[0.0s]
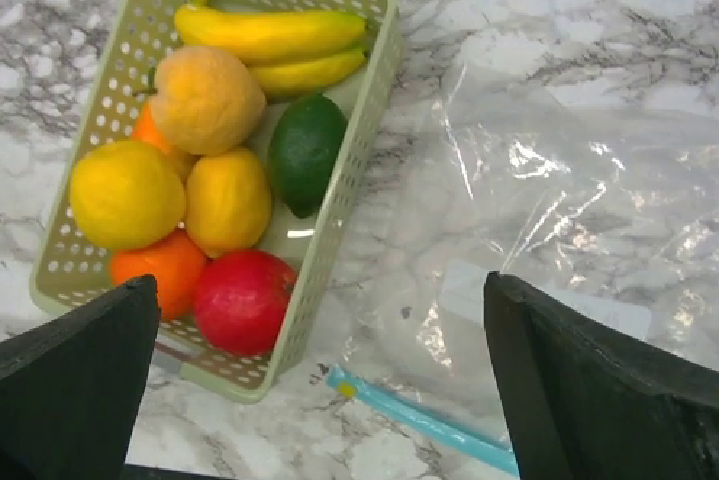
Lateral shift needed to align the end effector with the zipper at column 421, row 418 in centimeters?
right 6.1 cm
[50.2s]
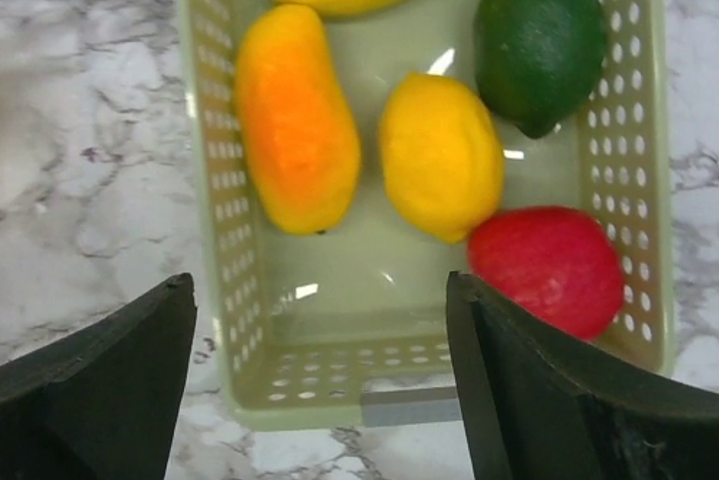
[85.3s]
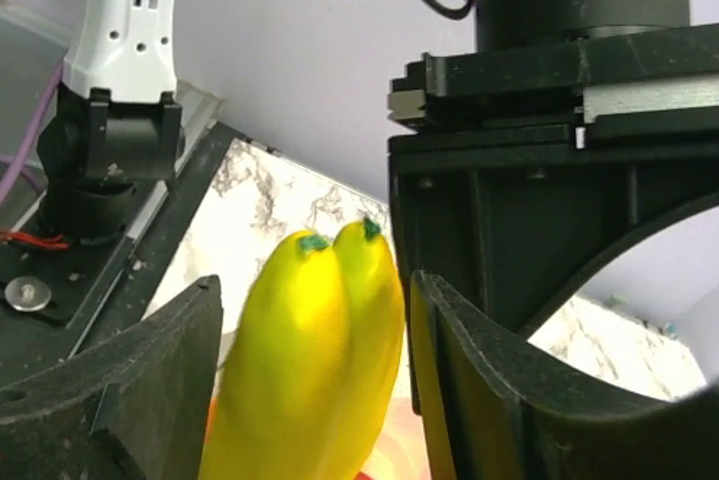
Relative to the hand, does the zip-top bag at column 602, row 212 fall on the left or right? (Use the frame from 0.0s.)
right
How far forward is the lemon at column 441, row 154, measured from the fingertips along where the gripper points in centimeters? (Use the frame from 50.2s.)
about 11.7 cm
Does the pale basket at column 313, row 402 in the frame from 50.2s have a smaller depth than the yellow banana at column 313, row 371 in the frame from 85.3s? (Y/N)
N
